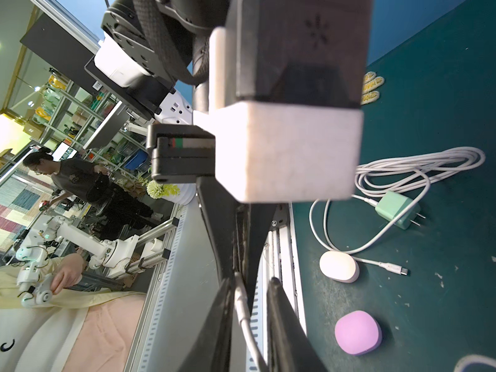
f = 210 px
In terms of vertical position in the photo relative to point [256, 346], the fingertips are further up.
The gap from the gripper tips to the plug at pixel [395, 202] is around 33.5 cm.
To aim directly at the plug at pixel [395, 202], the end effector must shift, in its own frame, down.
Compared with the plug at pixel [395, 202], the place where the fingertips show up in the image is lower.
